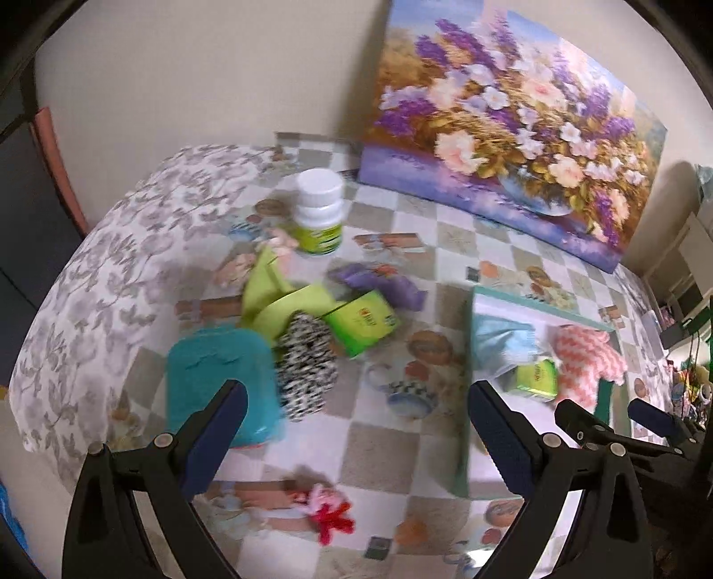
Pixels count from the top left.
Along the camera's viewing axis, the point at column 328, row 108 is 43.1 centimeters out.
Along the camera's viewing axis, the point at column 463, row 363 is 27.5 centimeters out.
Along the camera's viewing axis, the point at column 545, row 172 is 33.8 centimeters out.
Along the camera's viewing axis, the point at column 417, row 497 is 19.8 centimeters out.
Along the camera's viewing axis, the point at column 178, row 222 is 35.0 centimeters out.
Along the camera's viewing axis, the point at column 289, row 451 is 21.2 centimeters out.
